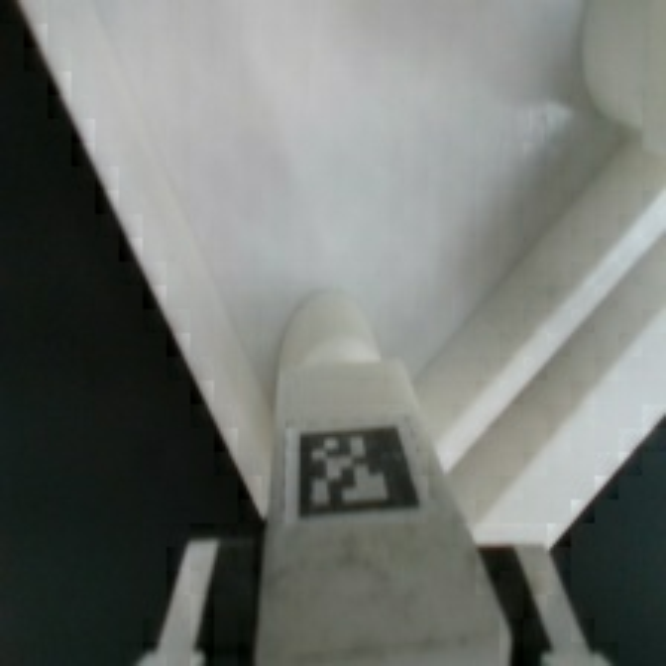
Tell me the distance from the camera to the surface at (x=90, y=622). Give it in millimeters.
The camera is 160 mm from the surface at (x=90, y=622).
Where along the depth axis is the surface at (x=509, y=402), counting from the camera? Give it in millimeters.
Its depth is about 148 mm.
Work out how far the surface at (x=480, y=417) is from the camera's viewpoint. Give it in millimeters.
That's 148 mm.
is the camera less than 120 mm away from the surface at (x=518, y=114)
no
